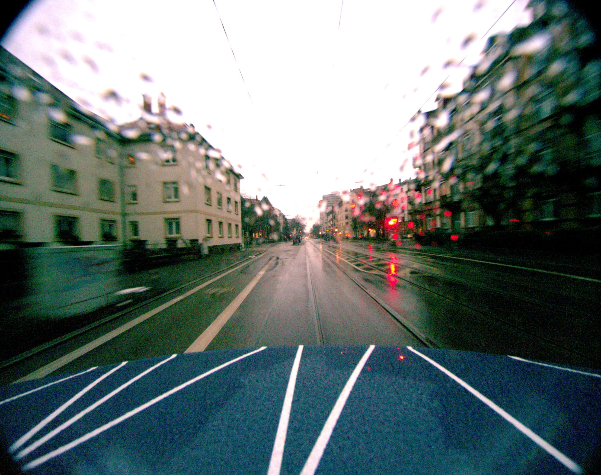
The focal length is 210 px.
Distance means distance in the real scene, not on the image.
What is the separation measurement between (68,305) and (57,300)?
0.25 metres

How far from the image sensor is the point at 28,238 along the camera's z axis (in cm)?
1127

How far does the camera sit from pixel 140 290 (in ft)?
24.4

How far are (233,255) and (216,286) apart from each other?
14.9m

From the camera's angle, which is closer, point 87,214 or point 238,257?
point 87,214

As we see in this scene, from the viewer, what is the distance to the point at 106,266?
5272mm

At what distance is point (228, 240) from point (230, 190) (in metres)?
5.93

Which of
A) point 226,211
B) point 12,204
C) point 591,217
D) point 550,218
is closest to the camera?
point 12,204

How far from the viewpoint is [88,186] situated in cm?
1453

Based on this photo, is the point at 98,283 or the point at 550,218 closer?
the point at 98,283

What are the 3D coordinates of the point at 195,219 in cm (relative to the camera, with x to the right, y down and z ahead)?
(-870, -166, 1736)

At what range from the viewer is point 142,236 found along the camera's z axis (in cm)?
1747

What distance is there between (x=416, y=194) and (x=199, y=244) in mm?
68778

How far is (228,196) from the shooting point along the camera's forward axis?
24.5m

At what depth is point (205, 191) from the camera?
1911 centimetres

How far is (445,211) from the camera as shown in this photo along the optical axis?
2619 centimetres

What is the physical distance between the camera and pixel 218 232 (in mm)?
21352

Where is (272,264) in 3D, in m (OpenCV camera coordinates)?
(-1.80, 1.54, 13.20)

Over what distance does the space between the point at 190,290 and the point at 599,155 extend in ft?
76.0

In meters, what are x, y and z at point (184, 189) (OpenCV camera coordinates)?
(-9.56, -4.13, 17.28)

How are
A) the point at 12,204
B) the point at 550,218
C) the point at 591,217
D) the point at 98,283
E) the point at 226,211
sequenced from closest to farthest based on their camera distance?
the point at 98,283 < the point at 12,204 < the point at 591,217 < the point at 550,218 < the point at 226,211

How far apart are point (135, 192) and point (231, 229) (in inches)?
384
